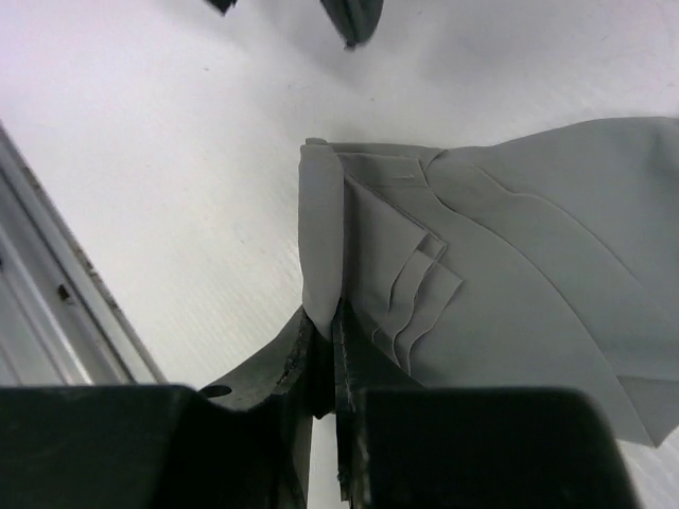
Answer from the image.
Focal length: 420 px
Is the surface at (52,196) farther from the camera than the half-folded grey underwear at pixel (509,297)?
yes
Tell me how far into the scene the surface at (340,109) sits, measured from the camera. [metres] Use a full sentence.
The depth of the surface at (340,109) is 0.164 metres.
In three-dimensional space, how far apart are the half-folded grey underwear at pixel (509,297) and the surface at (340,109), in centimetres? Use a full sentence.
Measured in 3D, the distance from the half-folded grey underwear at pixel (509,297) to the surface at (340,109) is 9.4 centimetres.
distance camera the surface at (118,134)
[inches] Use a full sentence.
The camera sees the surface at (118,134) at a depth of 8.1 inches.
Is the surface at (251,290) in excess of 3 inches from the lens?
yes
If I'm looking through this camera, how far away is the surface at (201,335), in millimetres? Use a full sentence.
In camera coordinates, the surface at (201,335) has a depth of 185 millimetres.
